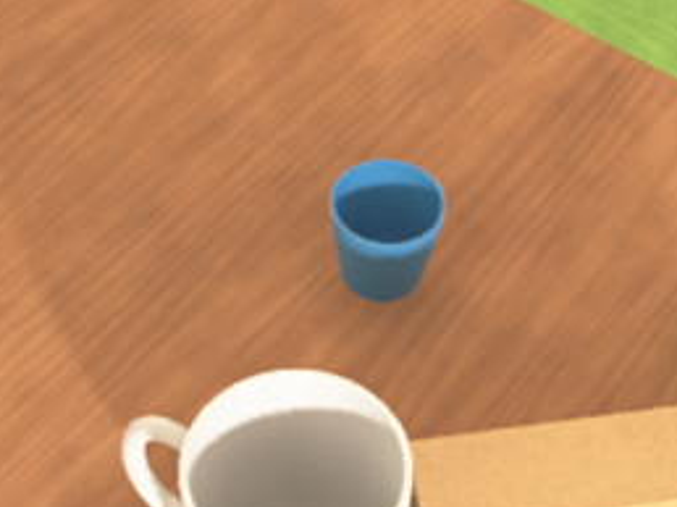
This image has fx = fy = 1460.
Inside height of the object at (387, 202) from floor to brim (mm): 52
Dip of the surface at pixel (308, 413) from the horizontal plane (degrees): 89
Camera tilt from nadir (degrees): 39
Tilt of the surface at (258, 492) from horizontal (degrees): 86
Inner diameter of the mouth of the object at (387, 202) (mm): 58
